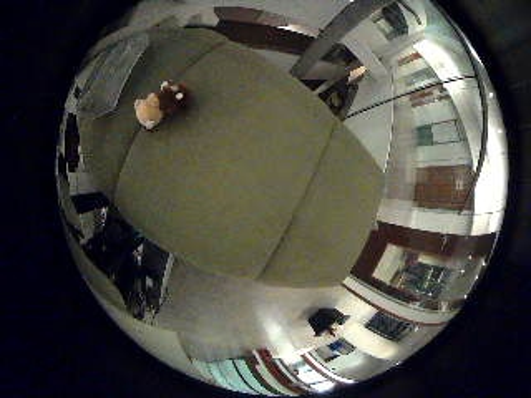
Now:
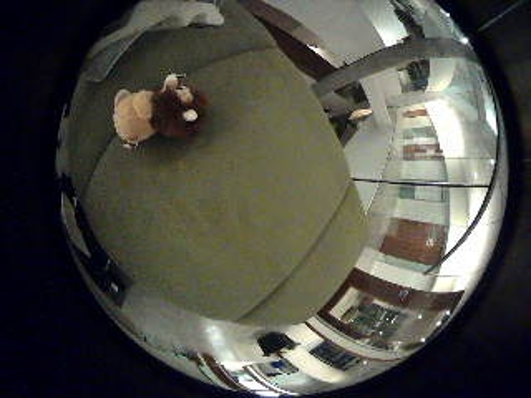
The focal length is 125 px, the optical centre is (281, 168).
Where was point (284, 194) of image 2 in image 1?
[262, 134]
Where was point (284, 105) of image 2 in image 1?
[244, 74]
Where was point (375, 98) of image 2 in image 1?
[364, 54]
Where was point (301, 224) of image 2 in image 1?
[288, 159]
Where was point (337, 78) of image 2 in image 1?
[318, 46]
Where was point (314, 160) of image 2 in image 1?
[283, 105]
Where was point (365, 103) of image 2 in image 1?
[357, 62]
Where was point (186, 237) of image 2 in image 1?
[193, 180]
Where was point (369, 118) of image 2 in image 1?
[366, 76]
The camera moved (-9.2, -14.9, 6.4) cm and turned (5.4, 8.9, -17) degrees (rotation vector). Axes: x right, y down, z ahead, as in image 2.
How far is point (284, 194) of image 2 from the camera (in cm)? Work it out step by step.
In image 1: (262, 134)
Lens distortion: small
With the camera's turn undone = (262, 134) rotated by (-5.4, -8.9, 17) degrees = (252, 138)
Parallax in y = 138 - 194 = -56 px
Pixels from centre = 138 - 168 = -30 px
Depth = (focal length * move down - pixels from centre * move ahead) / parallax = (125 * (-14.9) - (-30) * 6.4) / (-56) = (-1862.5 - (-192)) / (-56) = -1670.5 / (-56) = 29.8 cm
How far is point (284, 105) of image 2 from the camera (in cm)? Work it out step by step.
In image 1: (244, 74)
Lens distortion: too large to triangulate
Estimated depth ~ 29.4 cm
